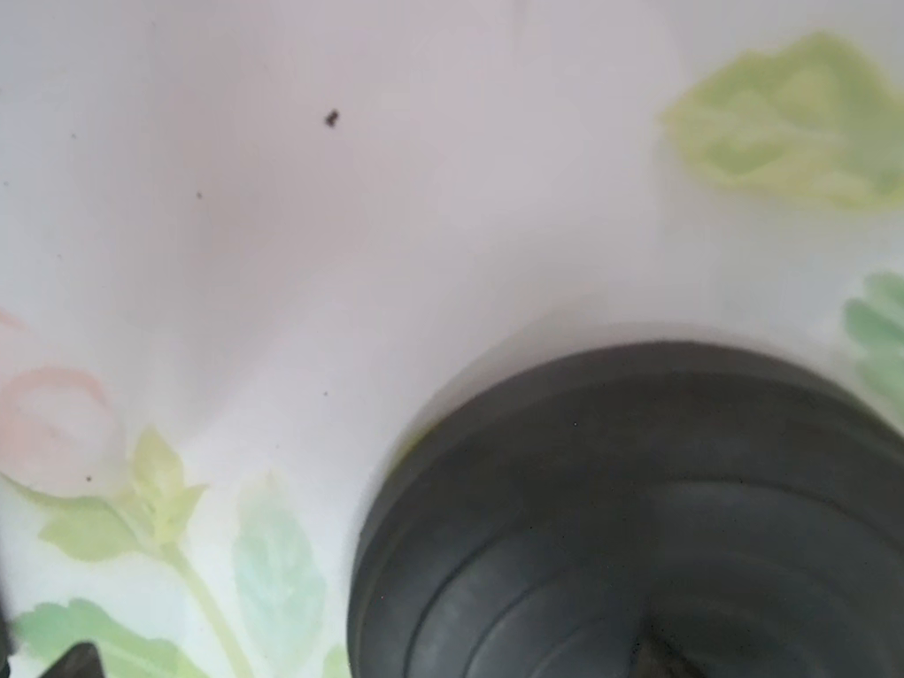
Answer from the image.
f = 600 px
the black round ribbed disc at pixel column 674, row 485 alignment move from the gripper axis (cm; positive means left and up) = [-5, 3]
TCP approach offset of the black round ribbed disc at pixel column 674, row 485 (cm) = 1
